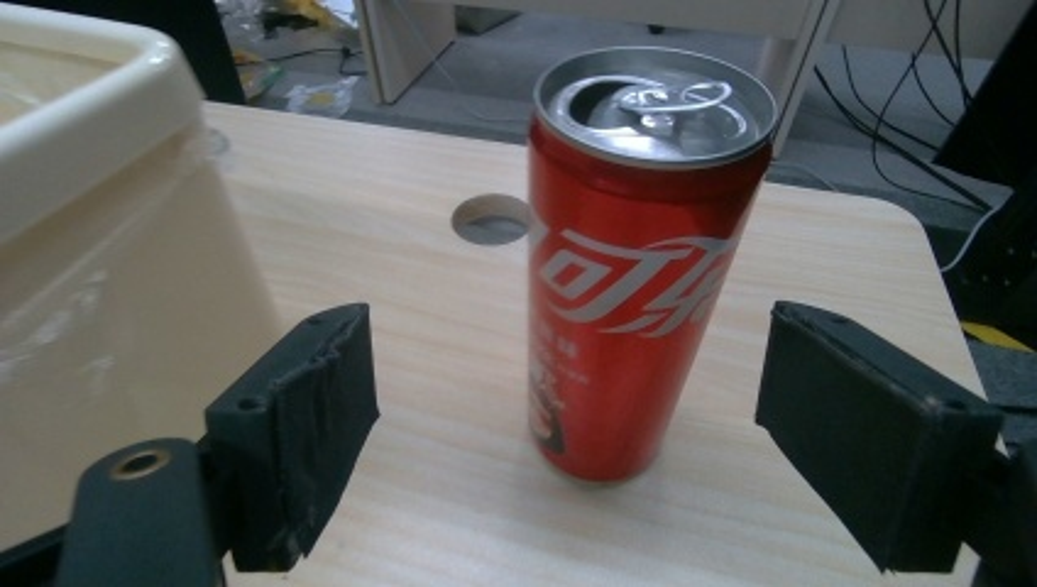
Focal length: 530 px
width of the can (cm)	4.9
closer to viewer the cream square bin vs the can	can
